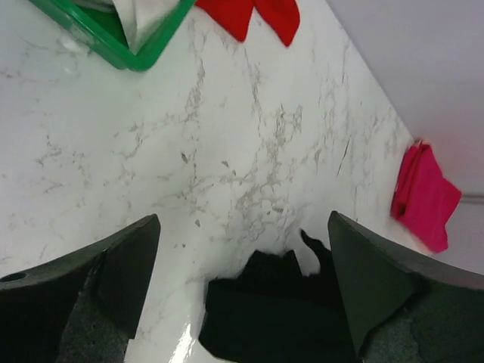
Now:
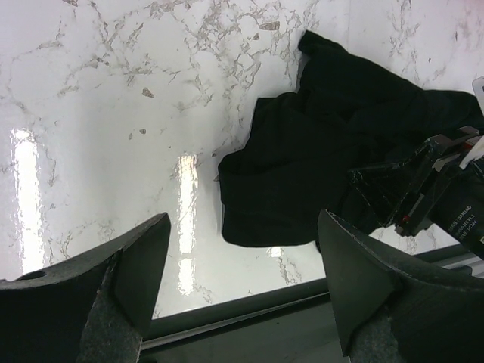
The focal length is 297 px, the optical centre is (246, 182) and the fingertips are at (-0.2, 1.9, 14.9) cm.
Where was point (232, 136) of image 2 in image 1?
[231, 269]
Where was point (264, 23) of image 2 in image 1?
[275, 207]
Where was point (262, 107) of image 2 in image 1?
[255, 258]
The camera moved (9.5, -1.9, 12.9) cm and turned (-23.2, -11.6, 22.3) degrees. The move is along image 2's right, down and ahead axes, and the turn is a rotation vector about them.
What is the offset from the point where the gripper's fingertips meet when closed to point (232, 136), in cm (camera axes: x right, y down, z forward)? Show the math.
In image 1: (231, 269)
Lens distortion: small
With the camera's turn undone = (231, 269) rotated by (23.2, 11.6, -22.3) degrees = (301, 137)
Shift in x = 301 - 232 = 69 px
Pixels from centre = 301 - 246 = 55 px
Depth = (focal length * move right - pixels from centre * move ahead) / shift = (297 * 9.5 - 55 * 12.9) / 69 = (2821.5 - 709.5) / 69 = 2112 / 69 = 30.6 cm
Right of the camera = (x - centre x) * depth / focal length = (232 - 246) * 30.6 / 297 = -1.4 cm
Down from the camera = (y - centre y) * depth / focal length = (136 - 182) * 30.6 / 297 = -4.7 cm
Offset = (right, down, depth) - fingertips = (-1.4, -4.7, 30.6) - (-0.2, 1.9, 14.9) = (-1.2, -6.6, 15.7) cm
Between the fingers? no
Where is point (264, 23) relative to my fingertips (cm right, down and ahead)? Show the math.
In image 1: (275, 207)
Lens distortion: small
With the camera's turn undone = (275, 207) rotated by (23.2, 11.6, -22.3) degrees = (324, 57)
Shift in x = 324 - 264 = 60 px
Pixels from centre = 324 - 246 = 78 px
Depth = (focal length * move right - pixels from centre * move ahead) / shift = (297 * 9.5 - 78 * 12.9) / 60 = (2821.5 - 1006.2) / 60 = 1815.3 / 60 = 30.3 cm
Right of the camera: about 1.9 cm
Down from the camera: about -16.5 cm
Offset = (right, down, depth) - fingertips = (1.9, -16.5, 30.3) - (-0.2, 1.9, 14.9) = (2.1, -18.4, 15.4) cm
Between the fingers? no
